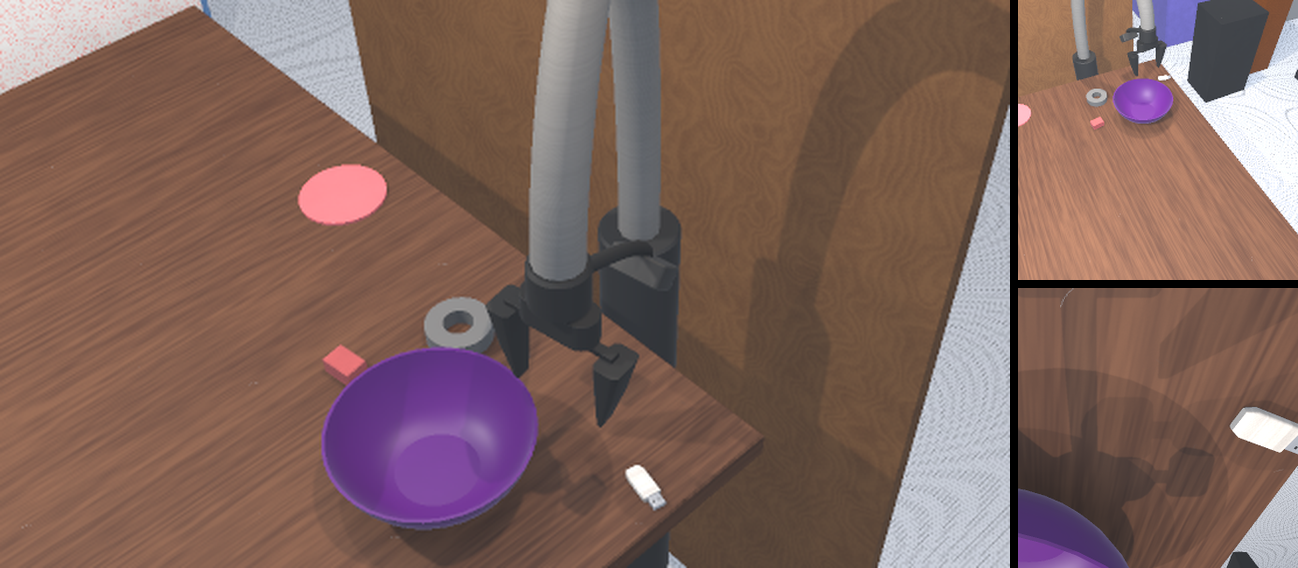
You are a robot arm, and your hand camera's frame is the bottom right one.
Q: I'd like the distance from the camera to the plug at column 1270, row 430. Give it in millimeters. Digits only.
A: 168
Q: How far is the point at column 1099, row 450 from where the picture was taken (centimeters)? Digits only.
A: 17.5
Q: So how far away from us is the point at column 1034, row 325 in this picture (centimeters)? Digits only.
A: 13.2
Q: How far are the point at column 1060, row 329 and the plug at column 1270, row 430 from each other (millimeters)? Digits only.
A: 118
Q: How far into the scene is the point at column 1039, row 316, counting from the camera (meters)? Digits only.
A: 0.130
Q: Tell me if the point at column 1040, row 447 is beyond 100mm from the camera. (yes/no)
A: Yes.
